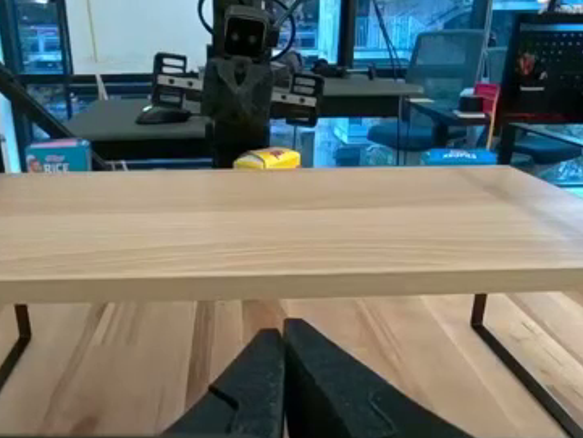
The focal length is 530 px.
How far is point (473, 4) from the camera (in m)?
2.907
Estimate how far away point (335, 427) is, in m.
0.067
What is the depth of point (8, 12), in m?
3.324
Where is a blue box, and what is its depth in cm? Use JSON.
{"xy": [57, 157], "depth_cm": 65.3}
